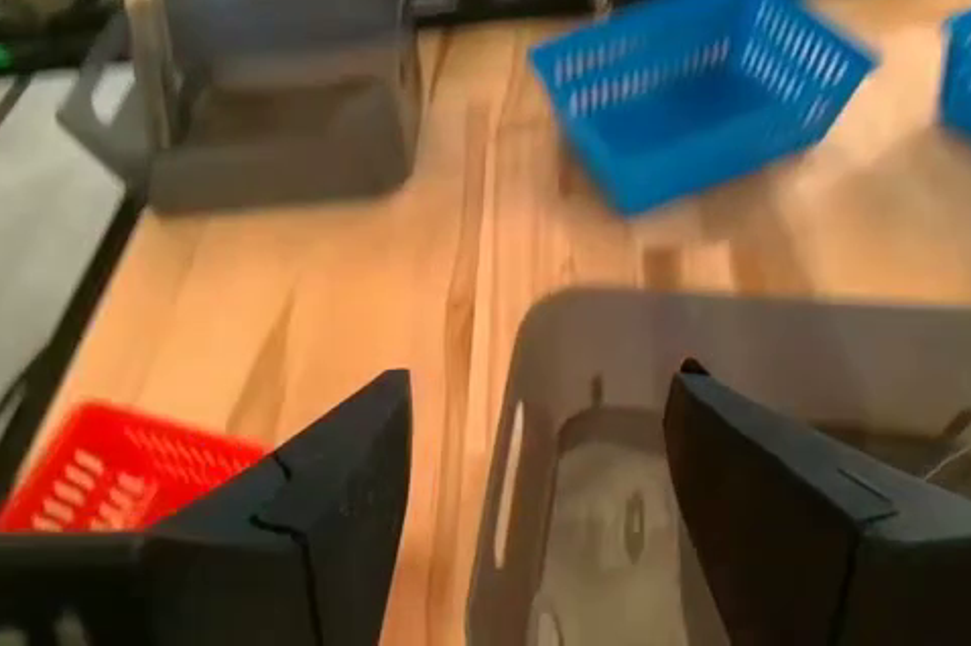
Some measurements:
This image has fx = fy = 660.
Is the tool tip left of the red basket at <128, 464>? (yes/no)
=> no
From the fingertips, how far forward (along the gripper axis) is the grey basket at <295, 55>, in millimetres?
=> 383 mm
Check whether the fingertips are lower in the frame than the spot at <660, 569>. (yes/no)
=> no
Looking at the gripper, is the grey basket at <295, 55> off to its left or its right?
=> left
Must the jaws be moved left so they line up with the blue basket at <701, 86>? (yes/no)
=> no
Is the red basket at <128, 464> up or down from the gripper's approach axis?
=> down
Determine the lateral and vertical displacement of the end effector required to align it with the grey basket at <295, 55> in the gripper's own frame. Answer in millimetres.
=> left 140 mm, up 43 mm
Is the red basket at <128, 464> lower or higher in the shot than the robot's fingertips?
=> lower
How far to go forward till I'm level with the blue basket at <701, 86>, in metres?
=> 0.341 m
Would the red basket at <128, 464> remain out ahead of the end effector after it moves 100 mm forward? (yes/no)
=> yes
